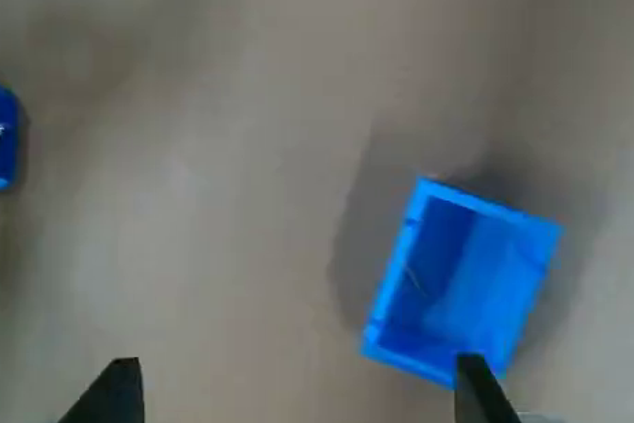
(1) Hey, is the blue storage box at (x=470, y=260) within 0.15 metres of your fingertips right now?
Solution: No
